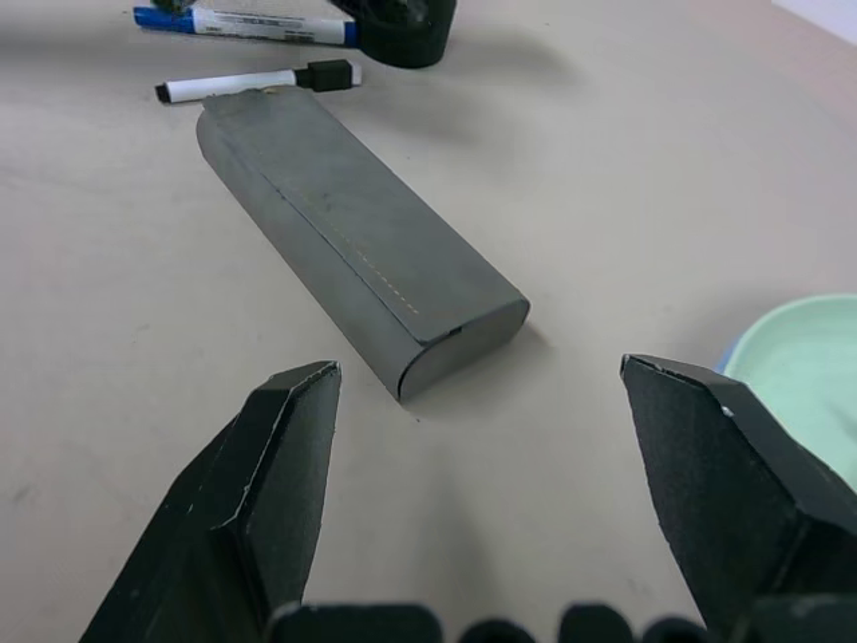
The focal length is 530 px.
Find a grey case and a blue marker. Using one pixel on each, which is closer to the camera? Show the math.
Grey case: pixel (355, 221), depth ~ 17.4 cm
Blue marker: pixel (248, 23), depth ~ 28.6 cm
Comparison: 17.4 < 28.6
Closer to the camera: grey case
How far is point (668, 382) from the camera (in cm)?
8.6
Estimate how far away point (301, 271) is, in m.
0.178
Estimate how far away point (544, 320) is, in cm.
20.0
